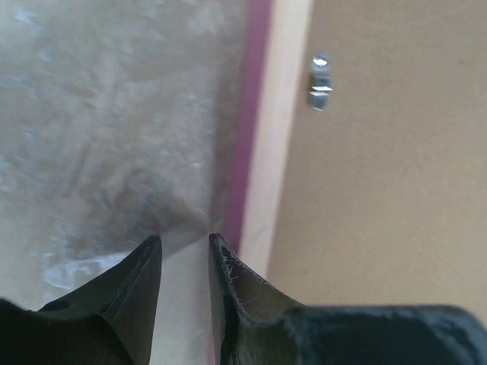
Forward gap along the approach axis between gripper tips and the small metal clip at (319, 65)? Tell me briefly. Close to 5.4 centimeters.
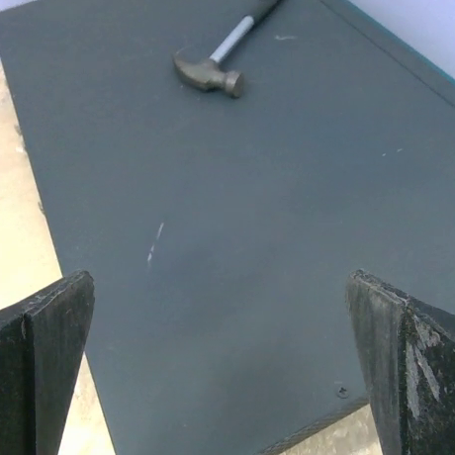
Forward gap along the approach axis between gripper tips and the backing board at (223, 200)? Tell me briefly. Close to 9.3 centimeters.
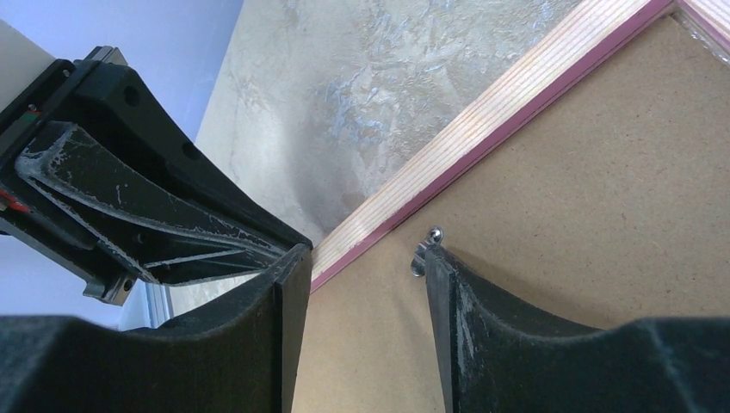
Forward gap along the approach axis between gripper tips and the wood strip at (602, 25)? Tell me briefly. Close to 3.0 centimeters.
